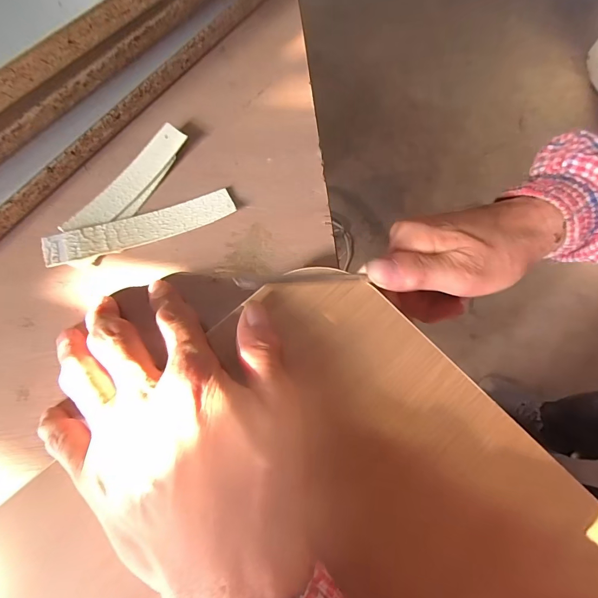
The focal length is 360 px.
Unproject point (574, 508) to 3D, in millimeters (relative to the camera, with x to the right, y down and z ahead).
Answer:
(141, 107, 183)

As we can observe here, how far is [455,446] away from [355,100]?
1380mm

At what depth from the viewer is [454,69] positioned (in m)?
1.350

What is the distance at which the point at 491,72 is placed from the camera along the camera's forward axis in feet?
4.418

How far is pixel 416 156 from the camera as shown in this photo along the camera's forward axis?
1260 mm

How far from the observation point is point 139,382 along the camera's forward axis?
0.596ft

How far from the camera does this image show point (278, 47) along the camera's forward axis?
310 millimetres

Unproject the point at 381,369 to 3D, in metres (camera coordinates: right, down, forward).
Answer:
(0.048, 0.040, 0.207)

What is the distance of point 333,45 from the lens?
1414mm

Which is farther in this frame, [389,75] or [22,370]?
[389,75]

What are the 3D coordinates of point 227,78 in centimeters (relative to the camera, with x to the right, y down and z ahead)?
(-6.0, -18.5, 30.1)

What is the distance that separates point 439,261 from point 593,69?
1.666 meters

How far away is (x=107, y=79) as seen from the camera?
273 millimetres

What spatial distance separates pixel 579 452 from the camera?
0.825m

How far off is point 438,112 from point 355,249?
623 millimetres

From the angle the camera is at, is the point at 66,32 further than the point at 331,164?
No

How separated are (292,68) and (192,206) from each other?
150 mm

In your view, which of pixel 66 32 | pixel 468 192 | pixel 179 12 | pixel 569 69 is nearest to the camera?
pixel 66 32

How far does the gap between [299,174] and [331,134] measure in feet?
3.659

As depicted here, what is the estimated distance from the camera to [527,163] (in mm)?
1219

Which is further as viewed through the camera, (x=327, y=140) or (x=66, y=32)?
(x=327, y=140)

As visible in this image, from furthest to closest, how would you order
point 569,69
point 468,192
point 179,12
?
point 569,69, point 468,192, point 179,12

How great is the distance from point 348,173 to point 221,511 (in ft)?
4.055
